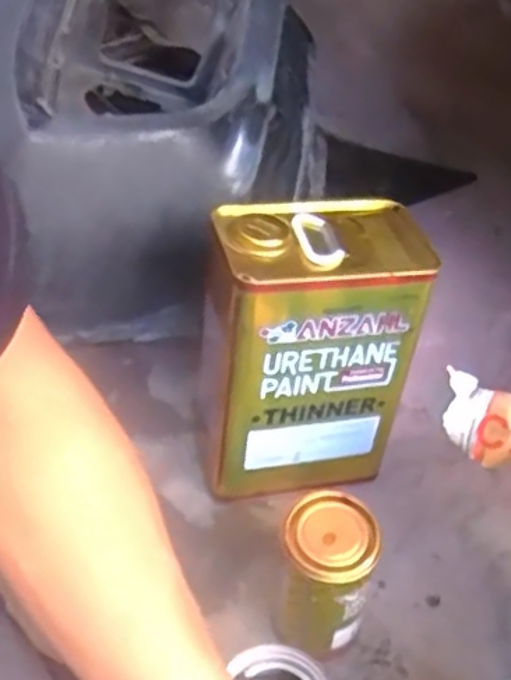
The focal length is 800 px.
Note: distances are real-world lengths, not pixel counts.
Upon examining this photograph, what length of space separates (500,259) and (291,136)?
366mm

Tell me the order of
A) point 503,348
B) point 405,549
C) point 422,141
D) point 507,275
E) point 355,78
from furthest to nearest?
point 355,78, point 422,141, point 507,275, point 503,348, point 405,549

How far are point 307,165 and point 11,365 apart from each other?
49.5 cm

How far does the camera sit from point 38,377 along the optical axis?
38.0 centimetres

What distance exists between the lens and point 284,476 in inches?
28.68

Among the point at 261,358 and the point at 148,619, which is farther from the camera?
the point at 261,358

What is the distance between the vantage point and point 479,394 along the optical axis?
569 mm

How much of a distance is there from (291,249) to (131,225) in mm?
218

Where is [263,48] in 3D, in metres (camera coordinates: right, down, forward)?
(0.009, -0.286, 0.789)

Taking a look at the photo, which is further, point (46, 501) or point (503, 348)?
point (503, 348)

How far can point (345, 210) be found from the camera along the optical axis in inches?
25.93

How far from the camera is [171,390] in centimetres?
80.2

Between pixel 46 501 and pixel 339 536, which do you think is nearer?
pixel 46 501

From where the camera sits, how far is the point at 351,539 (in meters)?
0.561

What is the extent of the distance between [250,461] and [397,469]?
160 mm

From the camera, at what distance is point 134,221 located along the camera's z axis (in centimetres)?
77.2

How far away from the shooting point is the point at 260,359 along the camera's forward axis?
619mm

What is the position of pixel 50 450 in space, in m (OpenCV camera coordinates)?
(-0.094, 0.051, 0.379)

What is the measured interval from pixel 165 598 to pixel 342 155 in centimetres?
74.6

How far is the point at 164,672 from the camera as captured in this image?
382 millimetres

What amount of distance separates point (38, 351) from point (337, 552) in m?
0.273

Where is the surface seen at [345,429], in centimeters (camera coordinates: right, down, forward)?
(7.9, 7.7, 69.1)

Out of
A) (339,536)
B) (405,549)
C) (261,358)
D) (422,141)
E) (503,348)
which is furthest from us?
(422,141)
